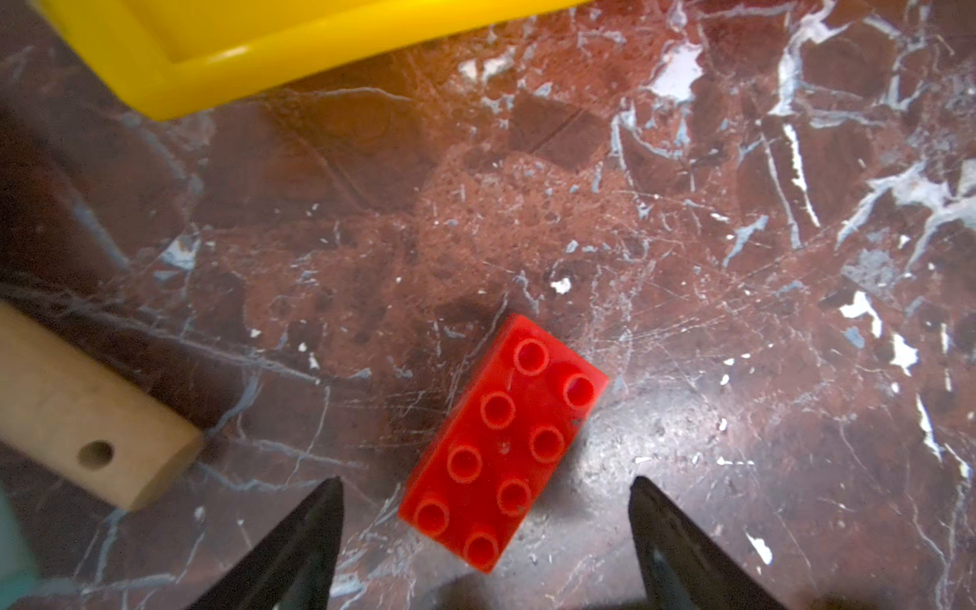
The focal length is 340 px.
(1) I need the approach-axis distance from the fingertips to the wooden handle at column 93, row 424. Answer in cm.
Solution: 0.6 cm
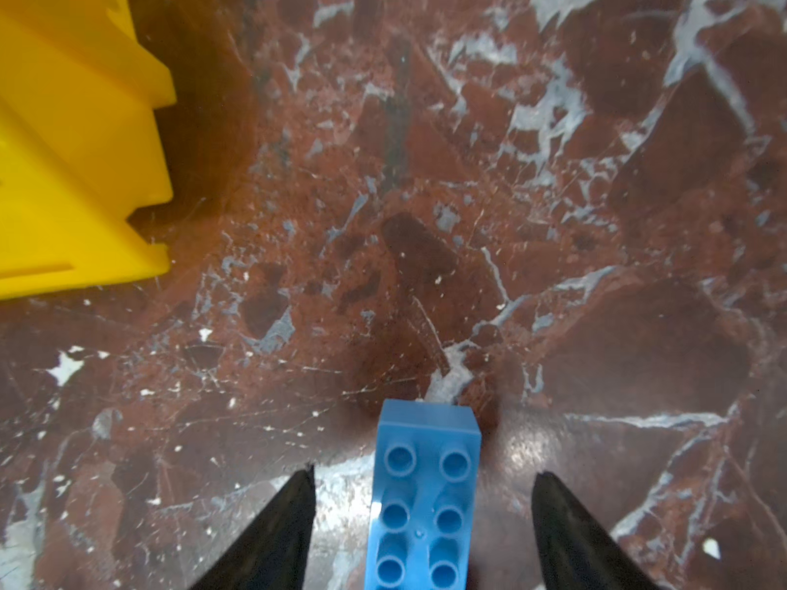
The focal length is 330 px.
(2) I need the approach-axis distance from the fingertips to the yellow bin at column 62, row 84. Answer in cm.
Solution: 2.8 cm
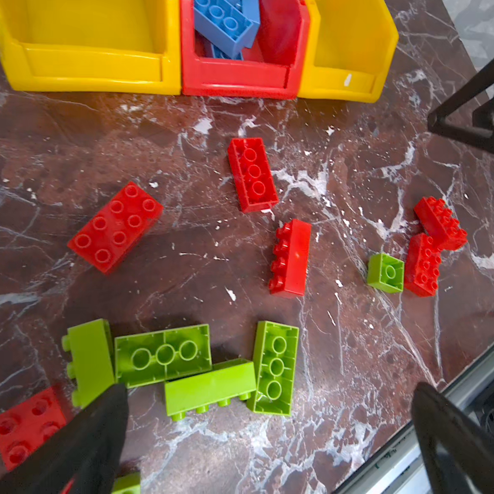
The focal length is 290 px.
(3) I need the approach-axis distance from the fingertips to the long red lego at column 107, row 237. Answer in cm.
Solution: 13.0 cm
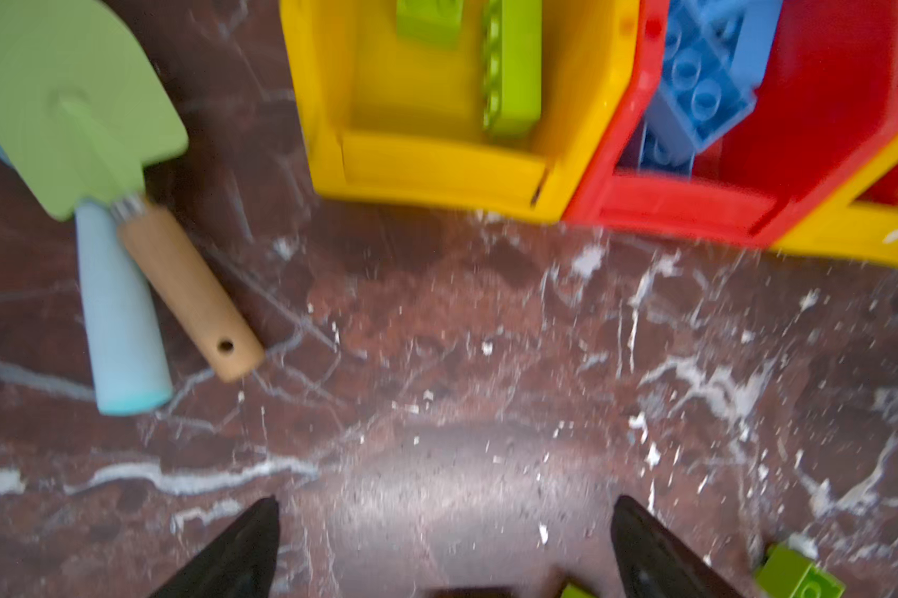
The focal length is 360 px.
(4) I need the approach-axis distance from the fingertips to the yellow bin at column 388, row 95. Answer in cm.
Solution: 15.9 cm
